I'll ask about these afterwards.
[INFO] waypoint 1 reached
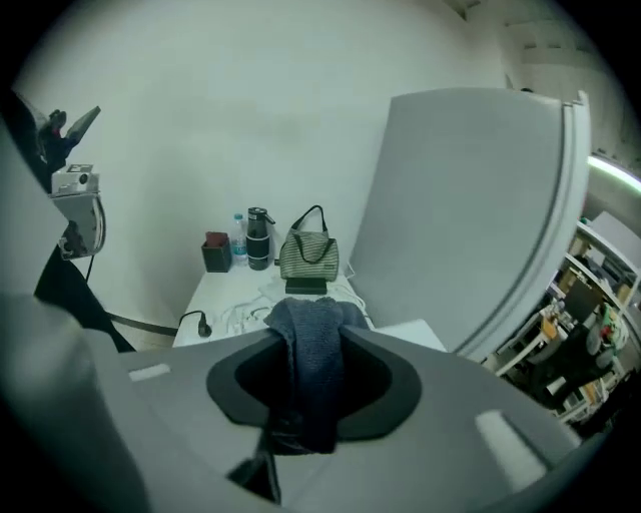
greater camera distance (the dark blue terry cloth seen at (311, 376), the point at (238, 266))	point at (238, 266)
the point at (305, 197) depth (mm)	567
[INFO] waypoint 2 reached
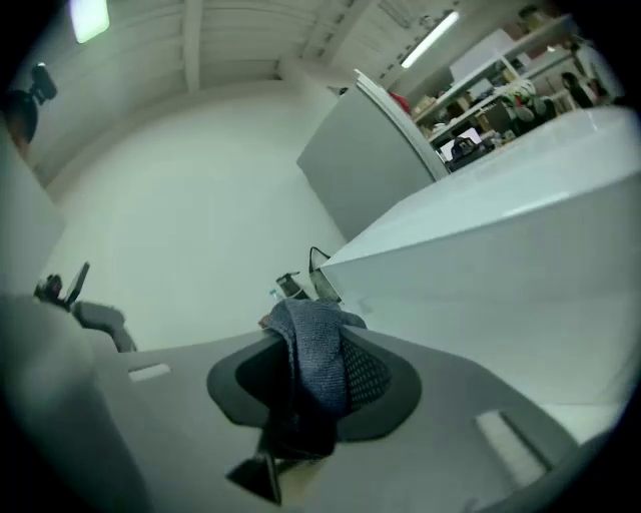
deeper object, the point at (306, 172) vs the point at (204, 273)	point at (306, 172)
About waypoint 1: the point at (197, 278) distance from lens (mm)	633
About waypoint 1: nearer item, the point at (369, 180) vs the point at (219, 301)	point at (219, 301)
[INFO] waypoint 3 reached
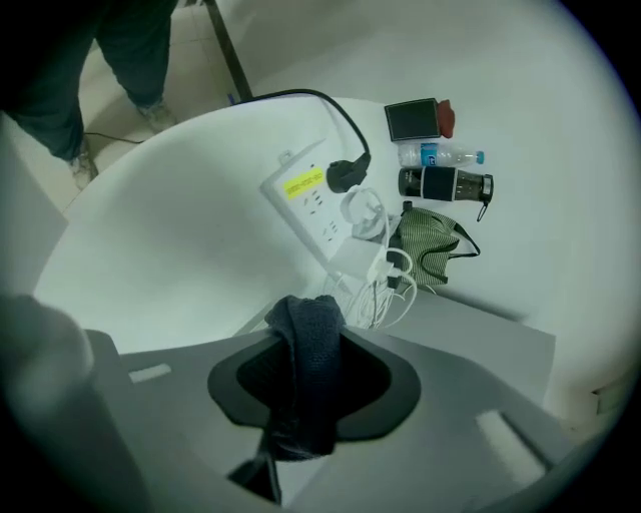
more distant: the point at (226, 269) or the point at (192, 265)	point at (226, 269)
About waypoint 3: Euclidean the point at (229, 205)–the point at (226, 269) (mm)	59
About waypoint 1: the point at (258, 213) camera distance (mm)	492
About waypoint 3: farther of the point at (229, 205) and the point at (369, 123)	point at (369, 123)
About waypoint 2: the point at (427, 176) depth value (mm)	429
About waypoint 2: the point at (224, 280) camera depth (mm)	640
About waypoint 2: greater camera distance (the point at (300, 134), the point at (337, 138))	point at (300, 134)
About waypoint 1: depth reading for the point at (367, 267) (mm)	582
